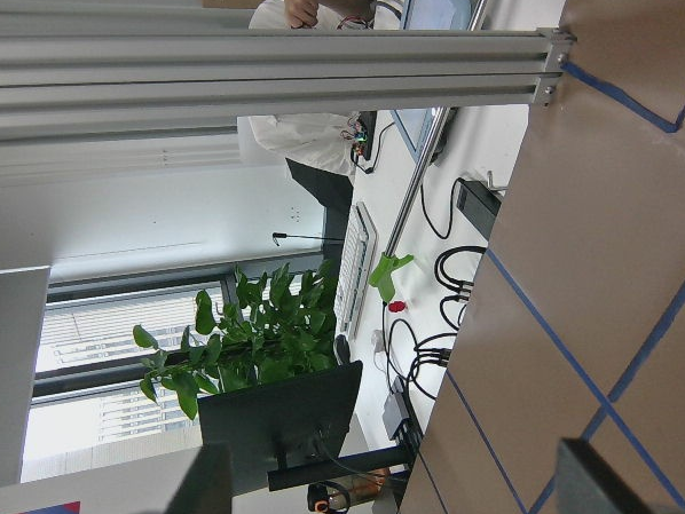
how far is the point at (344,284) from the point at (631,99) in real life
Give it in cm. Digits only.
109.4
Give the depth of the point at (464,277) relative to the camera. Give it in cm. Digits only.
86.3
the point at (398,301) vs the point at (344,284), which is further away
point at (344,284)
Need to know the nearer one: the point at (469,145) or the point at (278,64).
point at (278,64)
